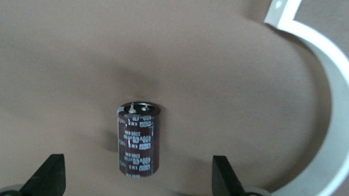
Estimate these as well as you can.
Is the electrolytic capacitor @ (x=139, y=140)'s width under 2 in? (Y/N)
Y.
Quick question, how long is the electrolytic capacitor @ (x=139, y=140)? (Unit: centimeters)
5.2 cm.
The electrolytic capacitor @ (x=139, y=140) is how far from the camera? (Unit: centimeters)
18.4 cm.
